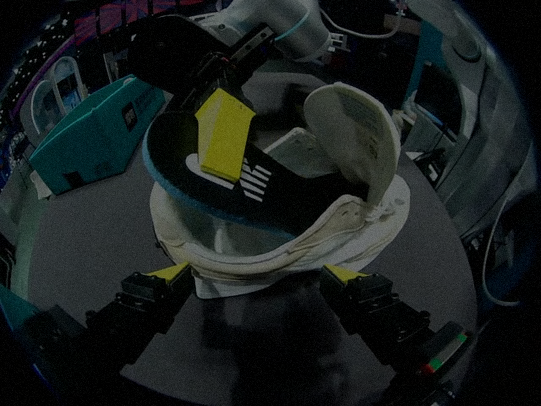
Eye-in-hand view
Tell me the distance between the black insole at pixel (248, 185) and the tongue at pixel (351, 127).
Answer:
Roughly 7.5 centimetres
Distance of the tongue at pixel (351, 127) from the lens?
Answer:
Roughly 9.7 centimetres
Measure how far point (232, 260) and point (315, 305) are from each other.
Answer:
Roughly 11.2 centimetres
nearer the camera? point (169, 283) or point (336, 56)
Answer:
Point (169, 283)
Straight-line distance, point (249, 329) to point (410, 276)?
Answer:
Roughly 20.8 centimetres
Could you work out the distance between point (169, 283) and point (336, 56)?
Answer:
Roughly 552.7 centimetres
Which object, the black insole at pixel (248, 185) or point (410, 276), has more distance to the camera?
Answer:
Point (410, 276)
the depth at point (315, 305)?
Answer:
Roughly 15.3 centimetres
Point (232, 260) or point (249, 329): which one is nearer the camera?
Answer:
Point (232, 260)
